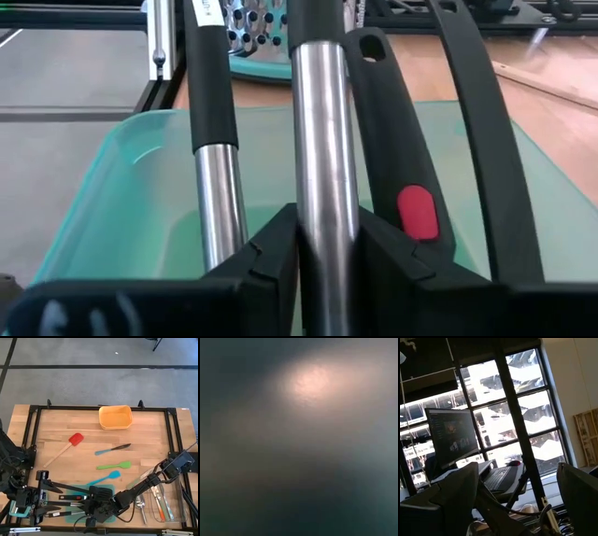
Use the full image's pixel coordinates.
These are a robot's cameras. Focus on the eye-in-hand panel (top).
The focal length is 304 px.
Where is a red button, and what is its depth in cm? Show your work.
Pixel: (419, 213)
Edges: (411, 184), (423, 239)
Size in pixels = sqrt((423 - 411)^2 + (239 - 184)^2) = 56 px
Actual size ≈ 2.0 cm
Distance = focal length * actual size / size in pixels = 304 * 2.0 / 56 = 10.9 cm
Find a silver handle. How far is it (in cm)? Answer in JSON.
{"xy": [326, 219], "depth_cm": 8.3}
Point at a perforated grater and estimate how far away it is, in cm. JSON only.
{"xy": [257, 37], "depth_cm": 25.8}
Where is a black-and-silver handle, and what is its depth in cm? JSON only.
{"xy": [214, 140], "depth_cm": 11.6}
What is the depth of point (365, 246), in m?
0.085
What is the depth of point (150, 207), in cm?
17.2
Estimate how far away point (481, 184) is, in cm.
12.1
